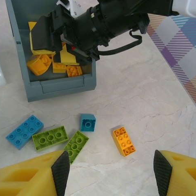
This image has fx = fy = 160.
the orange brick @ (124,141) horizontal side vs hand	right
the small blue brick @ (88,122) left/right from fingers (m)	0.050 to the left
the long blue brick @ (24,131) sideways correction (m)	0.168 to the left
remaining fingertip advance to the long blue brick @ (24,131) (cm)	18.3
